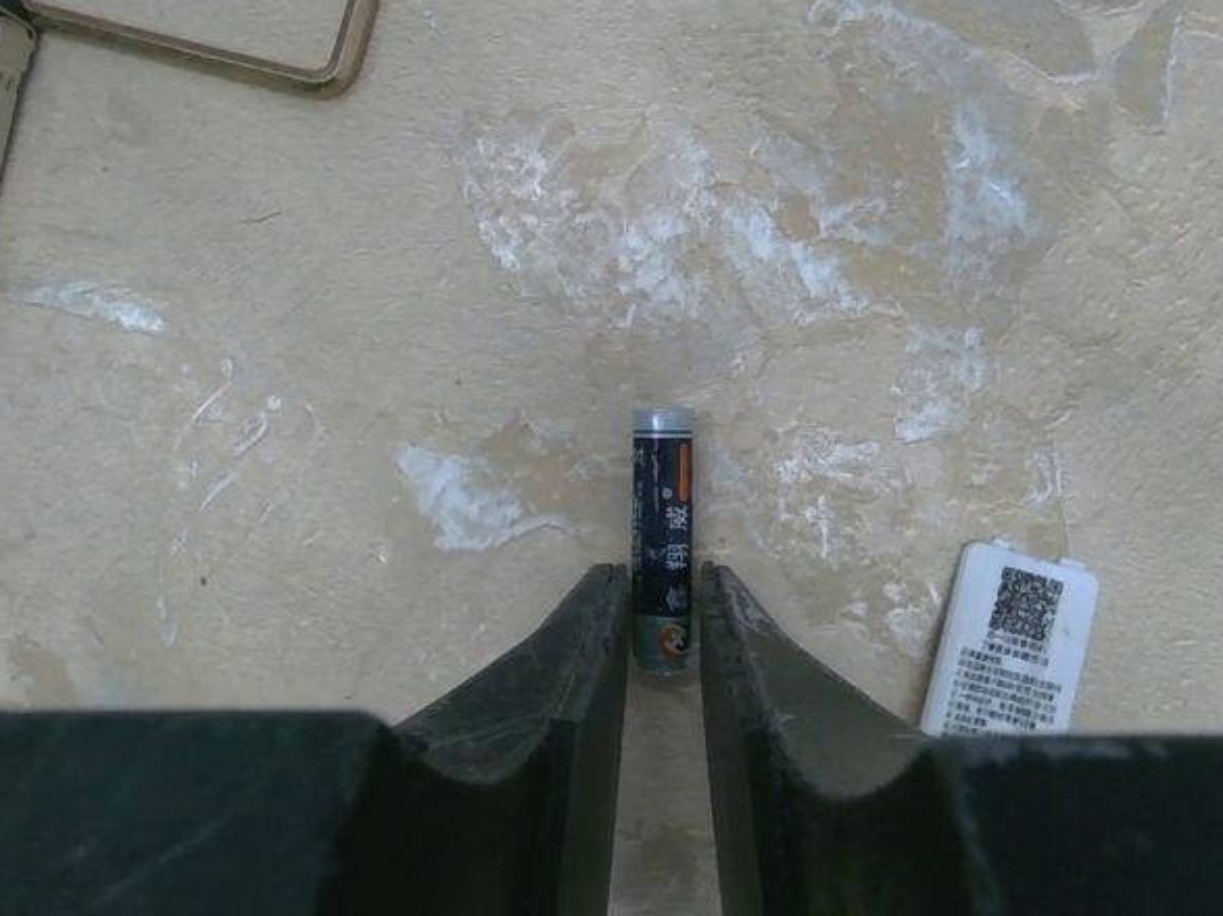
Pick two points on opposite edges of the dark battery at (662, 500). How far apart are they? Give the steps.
Real size: about 4.2 cm
Endpoints: (660, 670), (664, 407)
Size in the image = sqrt((664 - 660)^2 + (670 - 407)^2) = 263 px
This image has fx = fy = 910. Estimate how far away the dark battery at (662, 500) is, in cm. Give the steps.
Distance = focal length * real size / size in the image = 910 * 4.2 / 263 = 14.5 cm
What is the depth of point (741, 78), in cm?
15.2
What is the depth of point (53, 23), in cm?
15.0
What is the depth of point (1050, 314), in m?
0.15
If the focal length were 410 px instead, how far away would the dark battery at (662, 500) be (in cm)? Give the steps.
Distance = focal length * real size / size in the image = 410 * 4.2 / 263 = 6.5 cm
